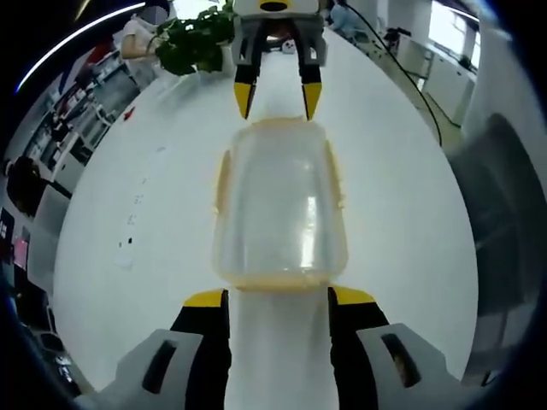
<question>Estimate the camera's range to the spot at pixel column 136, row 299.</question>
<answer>Approx. 18.7cm</answer>
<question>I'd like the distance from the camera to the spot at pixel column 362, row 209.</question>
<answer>Approx. 21.7cm</answer>
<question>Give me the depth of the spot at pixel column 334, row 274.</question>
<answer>Approx. 18.6cm</answer>
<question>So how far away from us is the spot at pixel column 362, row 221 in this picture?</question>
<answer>Approx. 20.9cm</answer>
